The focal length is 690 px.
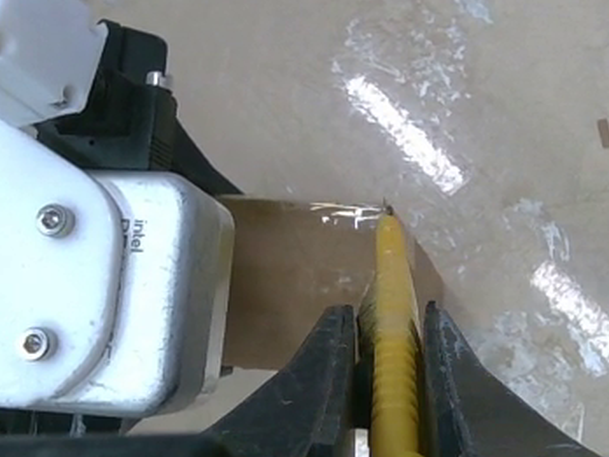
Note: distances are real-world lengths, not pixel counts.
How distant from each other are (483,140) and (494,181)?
0.026 m

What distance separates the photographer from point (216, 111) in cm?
46.8

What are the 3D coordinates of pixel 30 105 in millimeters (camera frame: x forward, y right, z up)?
(113, -42, 19)

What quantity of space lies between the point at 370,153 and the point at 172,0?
17.8cm

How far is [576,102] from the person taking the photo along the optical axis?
1.309 feet

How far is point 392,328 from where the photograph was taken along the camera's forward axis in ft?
0.420

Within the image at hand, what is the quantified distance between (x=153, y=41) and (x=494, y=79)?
0.282 meters

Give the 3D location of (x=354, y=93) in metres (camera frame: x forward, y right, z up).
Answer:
(0.441, 0.033, 0.086)

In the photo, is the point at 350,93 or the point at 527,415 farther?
the point at 350,93

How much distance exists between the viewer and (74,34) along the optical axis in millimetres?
114

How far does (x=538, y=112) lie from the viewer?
40.5 cm

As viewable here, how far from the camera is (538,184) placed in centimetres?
40.0

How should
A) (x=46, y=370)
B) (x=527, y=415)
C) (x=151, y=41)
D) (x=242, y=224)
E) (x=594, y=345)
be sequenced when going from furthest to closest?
(x=594, y=345) → (x=242, y=224) → (x=151, y=41) → (x=46, y=370) → (x=527, y=415)

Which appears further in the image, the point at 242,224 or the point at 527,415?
the point at 242,224

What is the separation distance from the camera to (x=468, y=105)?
418 millimetres

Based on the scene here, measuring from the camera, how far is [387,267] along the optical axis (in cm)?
15.5

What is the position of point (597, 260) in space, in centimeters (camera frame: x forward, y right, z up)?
(38.5, 17.1, -1.8)

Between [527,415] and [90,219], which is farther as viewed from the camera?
[90,219]

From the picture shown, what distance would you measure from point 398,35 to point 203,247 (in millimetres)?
344

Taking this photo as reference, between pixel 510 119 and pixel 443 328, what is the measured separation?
12.33 inches

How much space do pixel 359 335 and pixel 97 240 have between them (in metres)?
0.052

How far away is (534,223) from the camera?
398mm

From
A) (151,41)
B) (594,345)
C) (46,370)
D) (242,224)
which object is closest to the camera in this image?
(46,370)
